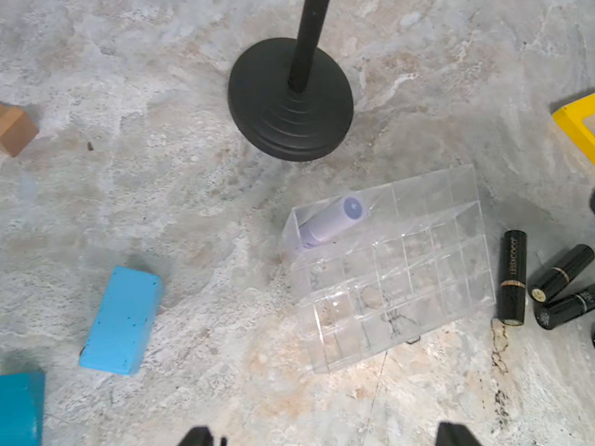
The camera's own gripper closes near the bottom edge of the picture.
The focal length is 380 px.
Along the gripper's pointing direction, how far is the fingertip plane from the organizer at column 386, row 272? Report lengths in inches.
8.2 inches
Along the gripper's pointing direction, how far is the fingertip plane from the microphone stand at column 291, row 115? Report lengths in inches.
10.5 inches
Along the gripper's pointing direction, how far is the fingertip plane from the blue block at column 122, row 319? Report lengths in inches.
4.8 inches
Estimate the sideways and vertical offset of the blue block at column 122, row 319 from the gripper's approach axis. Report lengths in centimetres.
left: 12.4 centimetres, down: 6.4 centimetres
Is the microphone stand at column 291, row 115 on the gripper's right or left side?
left
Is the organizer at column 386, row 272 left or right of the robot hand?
right
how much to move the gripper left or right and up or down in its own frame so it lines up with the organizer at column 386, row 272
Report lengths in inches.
right: 1.9 inches, down: 3.5 inches
